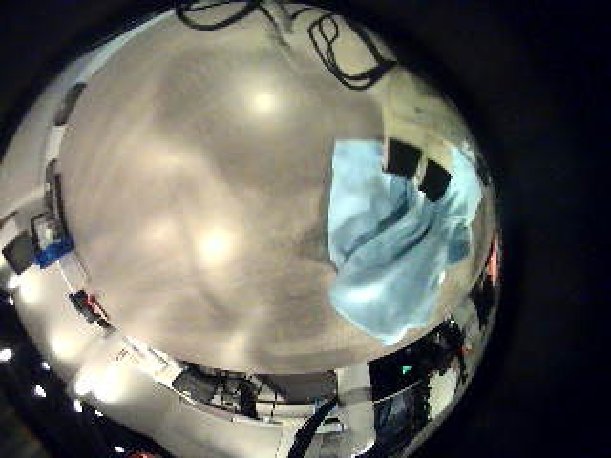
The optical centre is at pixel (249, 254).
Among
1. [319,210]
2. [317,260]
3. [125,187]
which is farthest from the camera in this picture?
[125,187]

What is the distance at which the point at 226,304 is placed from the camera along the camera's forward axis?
203 mm

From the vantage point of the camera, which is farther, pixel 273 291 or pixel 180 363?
pixel 180 363

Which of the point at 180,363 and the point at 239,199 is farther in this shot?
the point at 180,363

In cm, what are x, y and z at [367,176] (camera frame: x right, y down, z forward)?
(9.6, -6.3, 8.4)

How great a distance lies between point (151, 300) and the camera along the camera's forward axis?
0.875 ft

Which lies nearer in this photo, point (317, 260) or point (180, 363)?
point (317, 260)

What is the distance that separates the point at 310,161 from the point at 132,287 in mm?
401

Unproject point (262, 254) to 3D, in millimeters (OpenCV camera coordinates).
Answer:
(15, 1, 154)

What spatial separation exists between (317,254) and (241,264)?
8.5 centimetres

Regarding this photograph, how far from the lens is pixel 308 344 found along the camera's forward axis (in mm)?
201

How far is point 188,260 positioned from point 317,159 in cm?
18.9

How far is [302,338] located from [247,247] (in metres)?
0.173

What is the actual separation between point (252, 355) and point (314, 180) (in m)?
0.315

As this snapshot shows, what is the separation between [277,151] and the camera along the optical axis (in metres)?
0.108

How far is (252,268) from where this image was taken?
0.538 ft

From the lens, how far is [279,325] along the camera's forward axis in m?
0.195

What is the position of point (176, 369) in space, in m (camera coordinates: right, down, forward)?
(-0.682, 1.098, 1.022)

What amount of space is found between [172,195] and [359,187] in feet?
0.628

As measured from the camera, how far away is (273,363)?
0.253 m

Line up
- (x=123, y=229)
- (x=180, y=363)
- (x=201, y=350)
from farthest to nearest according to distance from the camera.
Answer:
(x=180, y=363)
(x=201, y=350)
(x=123, y=229)

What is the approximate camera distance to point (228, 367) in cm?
31.8

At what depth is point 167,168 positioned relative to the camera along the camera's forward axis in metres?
0.138
